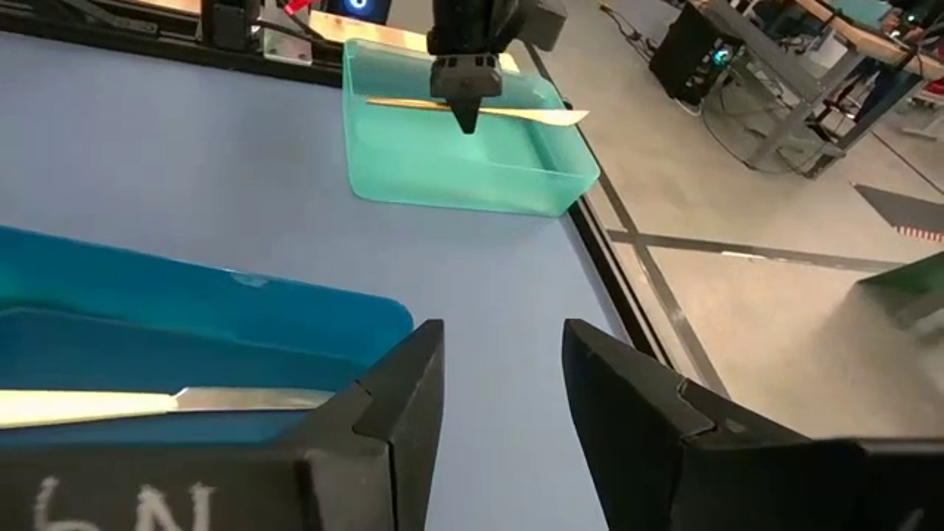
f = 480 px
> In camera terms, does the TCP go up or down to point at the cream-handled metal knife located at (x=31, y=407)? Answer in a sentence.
For pointing at the cream-handled metal knife located at (x=31, y=407), the required shift in the wrist image is down.
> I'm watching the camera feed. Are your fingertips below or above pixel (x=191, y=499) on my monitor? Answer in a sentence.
In the shot, the fingertips are above pixel (x=191, y=499).
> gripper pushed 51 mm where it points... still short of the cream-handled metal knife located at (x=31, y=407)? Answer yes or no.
yes
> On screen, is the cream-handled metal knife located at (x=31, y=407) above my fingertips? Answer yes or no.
No.
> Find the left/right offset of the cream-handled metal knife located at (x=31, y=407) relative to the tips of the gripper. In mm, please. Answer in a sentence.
Seen from the wrist camera, the cream-handled metal knife located at (x=31, y=407) is offset from the fingertips by 247 mm left.
